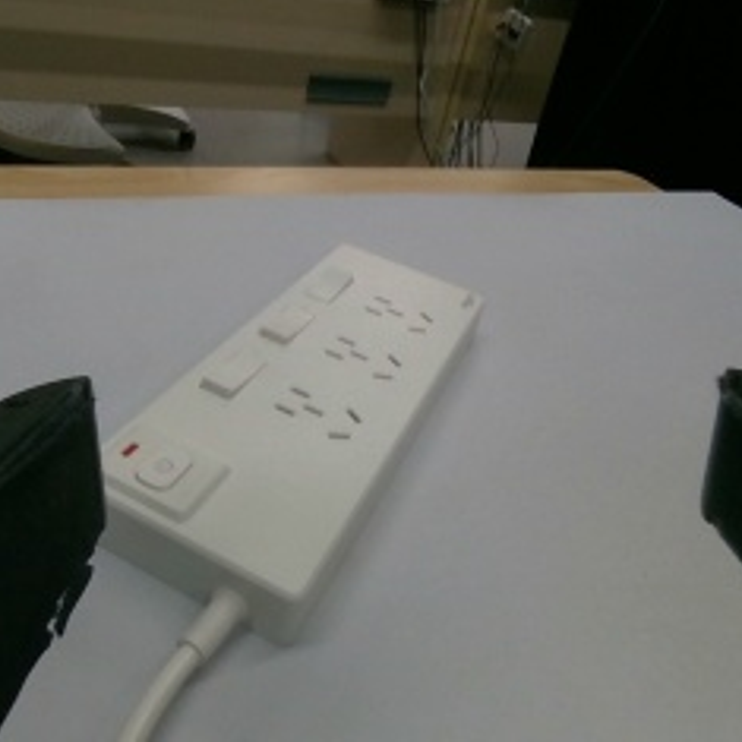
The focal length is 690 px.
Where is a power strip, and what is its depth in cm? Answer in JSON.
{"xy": [251, 459], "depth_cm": 23.9}
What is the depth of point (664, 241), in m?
0.539
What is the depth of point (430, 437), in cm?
30.3
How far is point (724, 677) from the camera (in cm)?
23.2
